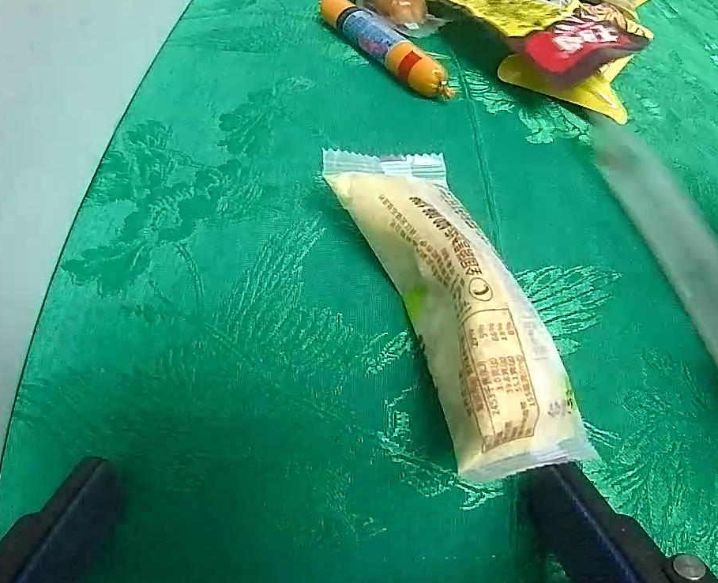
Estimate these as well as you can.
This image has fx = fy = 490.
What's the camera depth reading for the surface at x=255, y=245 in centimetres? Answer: Roughly 14.8 cm
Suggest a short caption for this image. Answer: Gripper approaching a wrapped snack
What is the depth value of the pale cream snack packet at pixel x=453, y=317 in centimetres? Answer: Roughly 11.8 cm
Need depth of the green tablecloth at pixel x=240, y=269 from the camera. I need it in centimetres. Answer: Roughly 14.3 cm
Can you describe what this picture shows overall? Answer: A wrapped, cream-coloured snack with brown printing lies on a green cloth with a leafy pattern, between two dark gripper fingers at the bottom edge. Behind it are an orange sausage-like stick and some yellow and red packaging. A blurry translucent strip runs along the right side, and a pale surface shows at the left.
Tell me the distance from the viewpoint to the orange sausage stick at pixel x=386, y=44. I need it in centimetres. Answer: Roughly 19.9 cm
